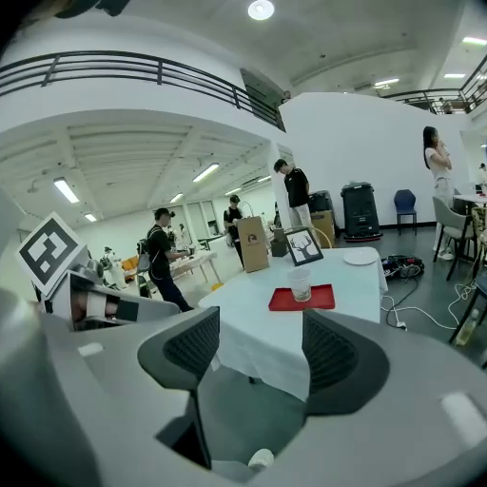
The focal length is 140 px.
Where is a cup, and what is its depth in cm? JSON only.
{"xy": [299, 278], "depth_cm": 42.2}
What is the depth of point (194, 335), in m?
0.063
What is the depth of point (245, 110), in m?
2.335
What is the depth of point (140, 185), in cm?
309.0
